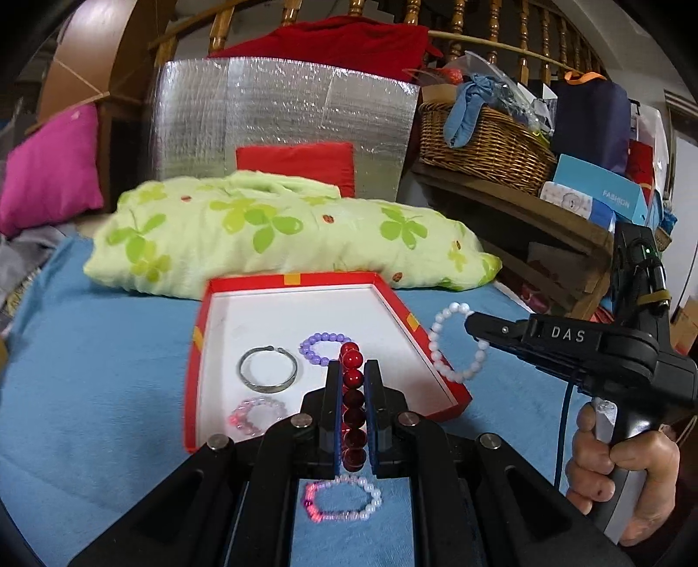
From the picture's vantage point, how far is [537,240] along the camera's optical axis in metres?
0.76

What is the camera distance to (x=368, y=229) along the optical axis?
1.367 feet

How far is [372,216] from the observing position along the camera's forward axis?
435 mm

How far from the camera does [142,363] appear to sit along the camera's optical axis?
0.24m

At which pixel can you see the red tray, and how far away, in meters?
[218, 327], 0.312 meters

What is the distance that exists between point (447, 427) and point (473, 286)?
0.37 meters

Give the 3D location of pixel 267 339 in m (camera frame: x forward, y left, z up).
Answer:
(0.310, 0.098, -0.047)

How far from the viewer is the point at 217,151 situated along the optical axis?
762 mm

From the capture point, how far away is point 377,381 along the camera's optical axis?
0.339 ft

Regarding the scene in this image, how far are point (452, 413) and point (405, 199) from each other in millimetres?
1008

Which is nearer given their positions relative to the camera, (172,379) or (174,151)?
(172,379)

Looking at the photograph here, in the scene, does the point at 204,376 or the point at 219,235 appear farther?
the point at 219,235

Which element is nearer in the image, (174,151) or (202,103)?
(202,103)

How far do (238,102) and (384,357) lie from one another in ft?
3.06

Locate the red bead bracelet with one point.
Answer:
(352,405)

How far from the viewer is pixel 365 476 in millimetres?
187

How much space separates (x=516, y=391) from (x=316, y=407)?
321 mm

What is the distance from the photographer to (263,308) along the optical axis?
1.179 ft

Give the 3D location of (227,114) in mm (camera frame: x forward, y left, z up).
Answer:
(693, 418, 641)
